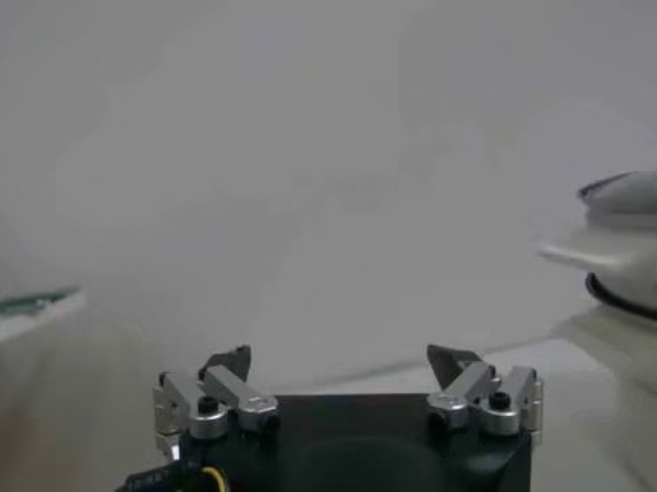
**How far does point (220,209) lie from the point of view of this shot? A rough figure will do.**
24 inches

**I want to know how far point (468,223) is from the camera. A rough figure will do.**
24 inches

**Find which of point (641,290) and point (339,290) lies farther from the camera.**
point (339,290)

